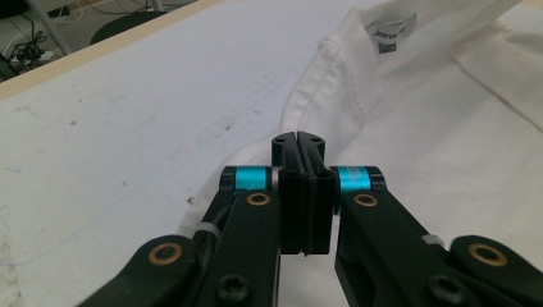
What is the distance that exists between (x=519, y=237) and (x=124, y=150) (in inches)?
11.58

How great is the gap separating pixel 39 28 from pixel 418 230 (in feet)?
6.630

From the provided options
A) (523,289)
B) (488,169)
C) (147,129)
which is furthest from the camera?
(147,129)

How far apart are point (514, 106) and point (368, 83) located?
158 millimetres

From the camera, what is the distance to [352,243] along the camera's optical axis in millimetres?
71

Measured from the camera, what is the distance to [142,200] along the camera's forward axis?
205 mm

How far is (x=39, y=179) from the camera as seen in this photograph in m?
0.221

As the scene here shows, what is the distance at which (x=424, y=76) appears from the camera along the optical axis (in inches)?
11.00

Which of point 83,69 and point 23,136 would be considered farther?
point 83,69

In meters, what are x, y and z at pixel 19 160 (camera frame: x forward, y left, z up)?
(0.234, 0.214, -0.006)

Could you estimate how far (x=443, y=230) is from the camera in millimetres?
179

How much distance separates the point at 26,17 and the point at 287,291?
197.9 centimetres

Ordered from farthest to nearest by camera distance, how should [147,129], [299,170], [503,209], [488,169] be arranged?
[147,129], [488,169], [503,209], [299,170]

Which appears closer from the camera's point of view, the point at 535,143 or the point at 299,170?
the point at 299,170

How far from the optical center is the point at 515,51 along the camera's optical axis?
0.946 ft

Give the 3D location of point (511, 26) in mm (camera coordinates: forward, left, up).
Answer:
(320, -278, 148)

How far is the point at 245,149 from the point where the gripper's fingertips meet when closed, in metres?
0.111

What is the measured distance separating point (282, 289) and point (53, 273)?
5.69 inches

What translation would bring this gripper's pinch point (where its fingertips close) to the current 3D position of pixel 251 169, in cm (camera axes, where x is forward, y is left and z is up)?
(-2.3, 1.6, -0.3)

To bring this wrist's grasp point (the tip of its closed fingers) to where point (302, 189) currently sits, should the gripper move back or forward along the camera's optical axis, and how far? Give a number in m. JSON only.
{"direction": "back", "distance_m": 0.028}

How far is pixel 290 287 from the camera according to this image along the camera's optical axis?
162mm

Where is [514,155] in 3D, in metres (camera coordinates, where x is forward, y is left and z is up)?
(0.215, -0.189, -0.001)

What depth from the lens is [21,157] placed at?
0.776 feet

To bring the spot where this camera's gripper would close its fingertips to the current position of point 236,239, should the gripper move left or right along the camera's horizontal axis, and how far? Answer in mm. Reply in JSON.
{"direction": "left", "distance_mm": 17}

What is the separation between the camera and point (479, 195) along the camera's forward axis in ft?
0.637

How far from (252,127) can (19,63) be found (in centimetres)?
183.1

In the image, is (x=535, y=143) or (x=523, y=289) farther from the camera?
(x=535, y=143)
